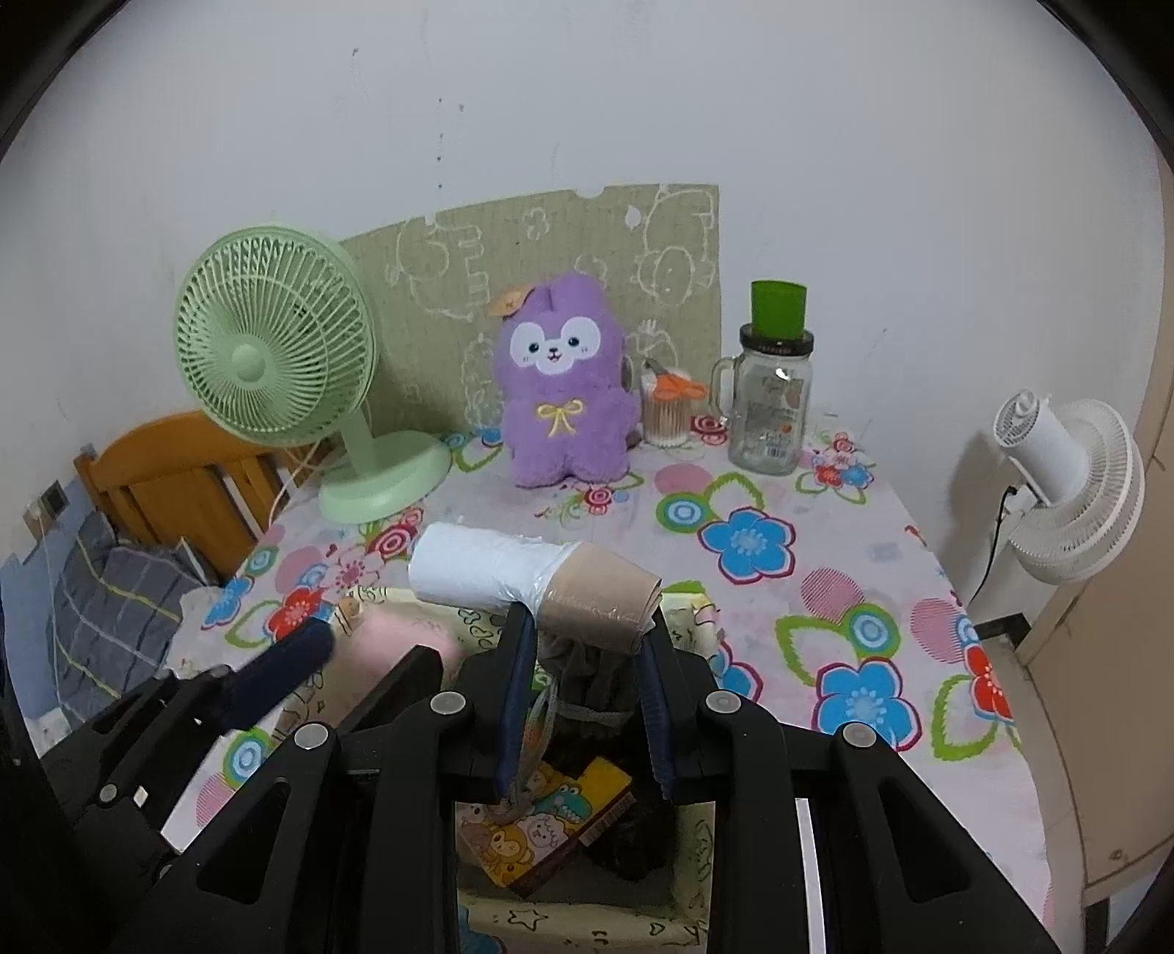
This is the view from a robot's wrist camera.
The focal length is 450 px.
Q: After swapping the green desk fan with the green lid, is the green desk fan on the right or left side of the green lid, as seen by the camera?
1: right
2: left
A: 1
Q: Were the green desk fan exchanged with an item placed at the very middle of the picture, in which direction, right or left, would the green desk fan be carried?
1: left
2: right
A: 2
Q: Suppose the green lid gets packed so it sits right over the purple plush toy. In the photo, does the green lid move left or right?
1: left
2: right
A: 1
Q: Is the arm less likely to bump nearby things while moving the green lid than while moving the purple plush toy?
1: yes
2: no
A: 1
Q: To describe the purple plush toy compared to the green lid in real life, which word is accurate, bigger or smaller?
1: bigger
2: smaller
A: 1
